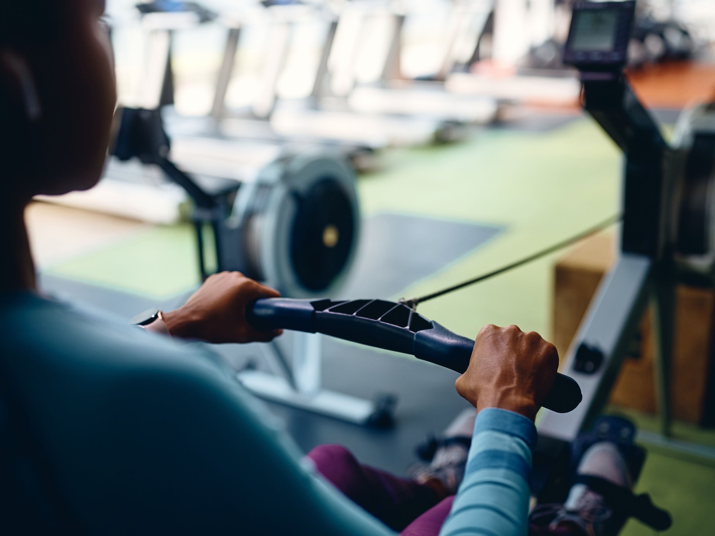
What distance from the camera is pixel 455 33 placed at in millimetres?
8373

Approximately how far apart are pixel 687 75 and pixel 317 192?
29.6 feet

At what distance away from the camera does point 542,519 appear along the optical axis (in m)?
1.19

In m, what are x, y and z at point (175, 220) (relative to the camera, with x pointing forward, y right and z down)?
(4.78, -1.19, -0.31)

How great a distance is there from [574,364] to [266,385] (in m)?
1.41

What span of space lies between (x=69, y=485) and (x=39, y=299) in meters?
0.16

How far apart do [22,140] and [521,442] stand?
0.55 meters

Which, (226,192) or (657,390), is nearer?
(657,390)

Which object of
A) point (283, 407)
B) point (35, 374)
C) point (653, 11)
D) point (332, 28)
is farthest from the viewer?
point (653, 11)

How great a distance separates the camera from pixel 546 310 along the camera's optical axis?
3154 mm

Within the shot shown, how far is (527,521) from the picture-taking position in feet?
2.32

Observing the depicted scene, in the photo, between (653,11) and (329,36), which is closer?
(329,36)

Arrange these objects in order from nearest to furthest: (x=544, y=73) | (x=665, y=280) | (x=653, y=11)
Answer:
(x=665, y=280), (x=544, y=73), (x=653, y=11)

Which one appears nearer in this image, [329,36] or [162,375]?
[162,375]

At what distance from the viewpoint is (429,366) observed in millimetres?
2866

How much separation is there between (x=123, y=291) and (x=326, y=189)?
166 cm

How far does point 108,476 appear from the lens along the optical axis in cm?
53

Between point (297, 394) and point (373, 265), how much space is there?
4.38ft

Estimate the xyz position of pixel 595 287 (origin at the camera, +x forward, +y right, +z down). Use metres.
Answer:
(2.40, 0.80, 0.06)

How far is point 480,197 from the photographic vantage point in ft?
16.6

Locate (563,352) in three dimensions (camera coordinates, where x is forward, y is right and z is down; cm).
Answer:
(259, 74, 30)

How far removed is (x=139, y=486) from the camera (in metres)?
0.53

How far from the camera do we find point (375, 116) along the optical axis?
6.93 m
